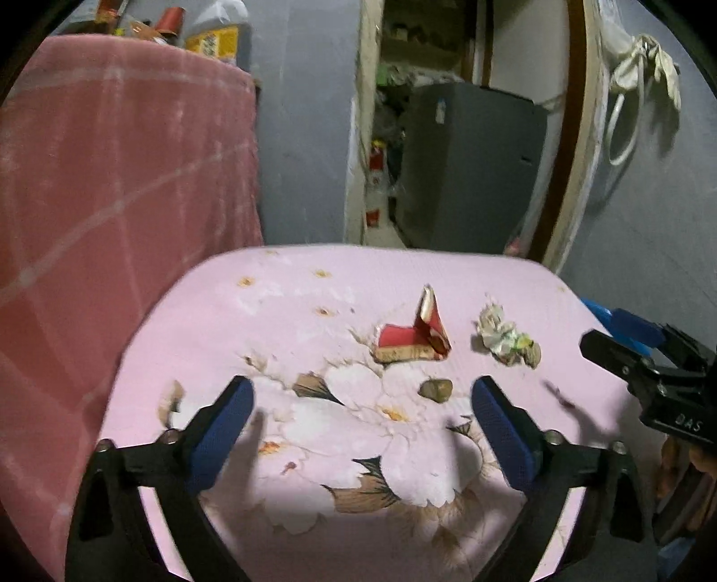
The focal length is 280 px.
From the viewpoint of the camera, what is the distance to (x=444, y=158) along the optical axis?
909mm

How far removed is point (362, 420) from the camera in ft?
0.460

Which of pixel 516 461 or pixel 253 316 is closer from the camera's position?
pixel 516 461

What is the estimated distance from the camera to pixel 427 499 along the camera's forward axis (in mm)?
101

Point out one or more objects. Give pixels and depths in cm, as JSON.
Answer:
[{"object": "brown nutshell", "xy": [533, 355], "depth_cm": 17.7}, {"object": "crumpled white wrapper", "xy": [500, 334], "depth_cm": 18.1}, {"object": "pink flowered tablecloth", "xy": [278, 340], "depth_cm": 18.1}, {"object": "torn red carton", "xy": [414, 336], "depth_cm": 17.9}]

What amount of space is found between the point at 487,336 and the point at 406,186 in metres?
1.312

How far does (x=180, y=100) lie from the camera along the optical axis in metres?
0.176

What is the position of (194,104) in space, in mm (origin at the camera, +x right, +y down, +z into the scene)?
(-184, -220, 204)

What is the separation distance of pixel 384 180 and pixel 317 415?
1.539 meters

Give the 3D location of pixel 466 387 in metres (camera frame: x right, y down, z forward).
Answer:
(0.068, 0.055, 0.161)

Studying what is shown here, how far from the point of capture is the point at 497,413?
0.263ft

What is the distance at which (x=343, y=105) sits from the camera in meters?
0.484

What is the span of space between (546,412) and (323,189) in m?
0.610

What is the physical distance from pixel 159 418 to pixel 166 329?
81 millimetres

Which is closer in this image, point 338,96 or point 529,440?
point 529,440

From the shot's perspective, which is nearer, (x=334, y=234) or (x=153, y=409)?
(x=153, y=409)

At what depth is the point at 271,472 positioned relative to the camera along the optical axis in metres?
0.109

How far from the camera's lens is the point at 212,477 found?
6.0 centimetres
